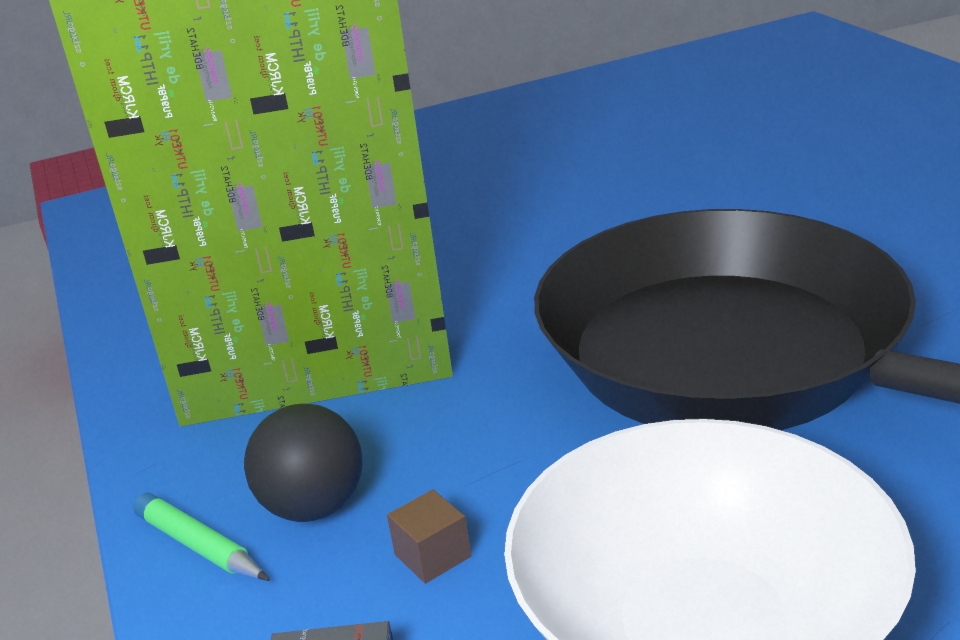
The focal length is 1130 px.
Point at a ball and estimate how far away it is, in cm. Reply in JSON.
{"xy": [303, 462], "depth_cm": 61.0}
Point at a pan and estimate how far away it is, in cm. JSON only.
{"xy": [733, 318], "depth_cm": 77.8}
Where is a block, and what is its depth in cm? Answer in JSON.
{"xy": [429, 535], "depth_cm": 58.4}
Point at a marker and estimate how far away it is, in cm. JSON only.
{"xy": [197, 536], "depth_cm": 62.7}
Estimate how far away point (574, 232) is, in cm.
92.3
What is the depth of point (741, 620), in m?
0.546
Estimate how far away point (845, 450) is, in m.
0.651
